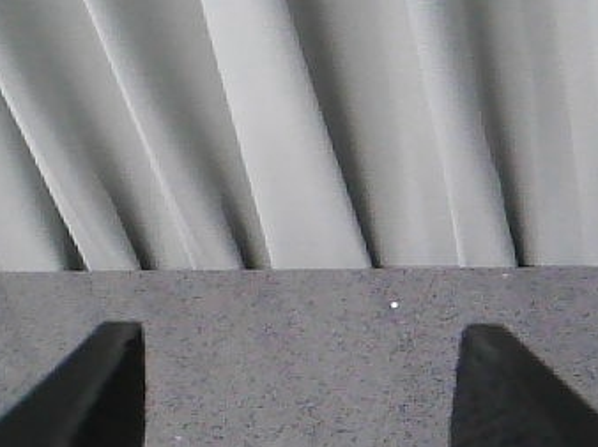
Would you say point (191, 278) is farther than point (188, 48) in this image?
Yes

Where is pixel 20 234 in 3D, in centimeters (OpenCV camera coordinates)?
(-28.7, 1.1, 90.5)

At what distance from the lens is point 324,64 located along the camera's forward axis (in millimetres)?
693

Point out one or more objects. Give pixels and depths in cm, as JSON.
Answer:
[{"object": "pale curtain", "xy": [305, 4], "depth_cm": 66.8}]

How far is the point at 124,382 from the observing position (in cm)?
10.5

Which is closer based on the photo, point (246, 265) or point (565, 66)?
point (565, 66)

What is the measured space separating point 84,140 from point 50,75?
7.1 cm

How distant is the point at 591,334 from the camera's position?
61.4cm

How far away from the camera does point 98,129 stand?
2.647 feet

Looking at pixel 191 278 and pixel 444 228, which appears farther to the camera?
pixel 191 278

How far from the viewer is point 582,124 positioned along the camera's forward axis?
641 millimetres

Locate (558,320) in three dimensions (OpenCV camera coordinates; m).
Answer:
(0.188, 0.070, 0.638)

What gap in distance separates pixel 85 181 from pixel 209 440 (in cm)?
30.7

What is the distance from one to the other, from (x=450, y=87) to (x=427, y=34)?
46mm

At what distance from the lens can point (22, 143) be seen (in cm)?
84.7

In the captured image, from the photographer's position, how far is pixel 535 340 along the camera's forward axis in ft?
2.061

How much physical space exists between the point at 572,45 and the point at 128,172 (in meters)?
0.420

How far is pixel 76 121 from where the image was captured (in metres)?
0.808
